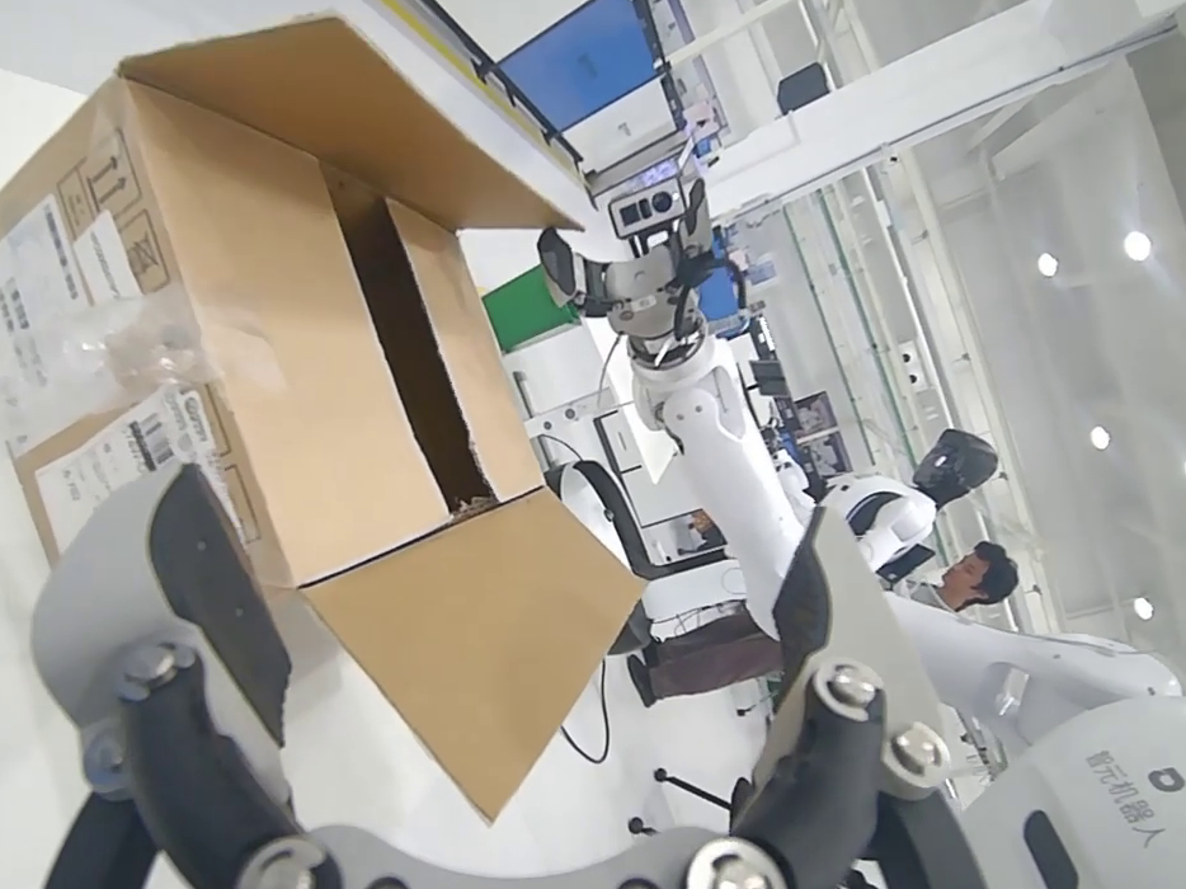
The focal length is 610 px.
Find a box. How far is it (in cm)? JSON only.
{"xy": [271, 194], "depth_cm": 30.6}
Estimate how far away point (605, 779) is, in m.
2.279
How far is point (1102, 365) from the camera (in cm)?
457.9
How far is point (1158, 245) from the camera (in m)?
3.805
